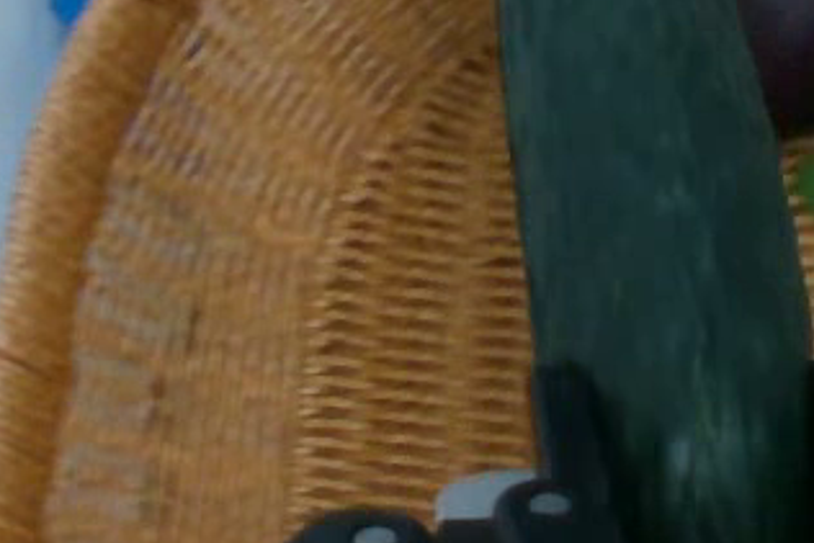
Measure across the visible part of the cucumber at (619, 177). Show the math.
Real size ≈ 3.3 cm
Opposite edges: (517, 192), (778, 155)
Size in pixels = √((778 - 517)² + (192 - 155)²) = 264 px
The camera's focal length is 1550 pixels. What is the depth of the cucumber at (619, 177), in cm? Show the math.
Distance = focal length × real size / size in pixels = 1550 × 3.3 / 264 = 19.4 cm
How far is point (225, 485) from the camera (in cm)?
38.8
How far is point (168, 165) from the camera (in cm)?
39.4
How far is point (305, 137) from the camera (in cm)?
40.6
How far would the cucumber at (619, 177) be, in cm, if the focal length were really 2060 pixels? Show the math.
Distance = focal length × real size / size in pixels = 2060 × 3.3 / 264 = 25.8 cm
